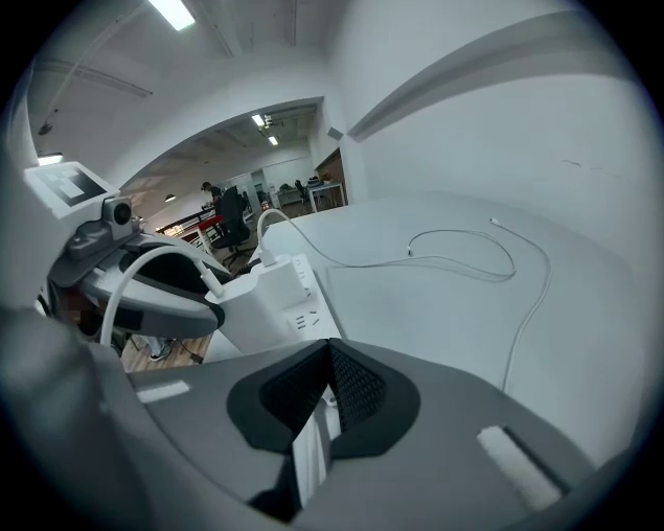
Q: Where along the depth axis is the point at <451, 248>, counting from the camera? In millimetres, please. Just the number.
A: 265
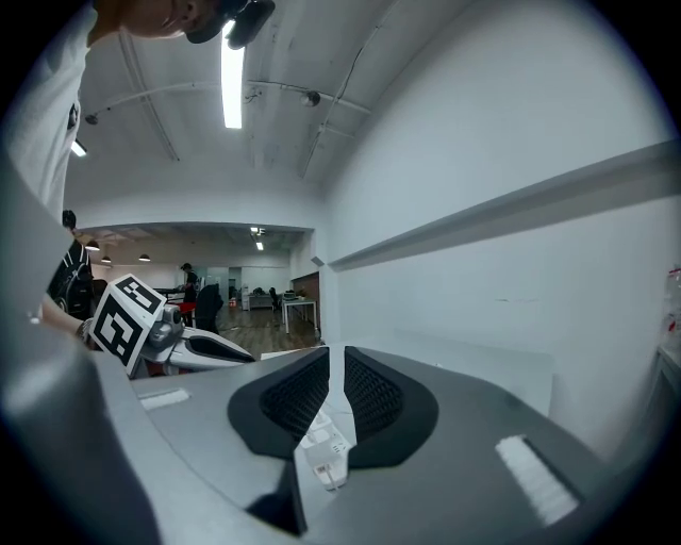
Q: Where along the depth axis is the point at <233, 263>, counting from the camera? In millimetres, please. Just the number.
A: 5011
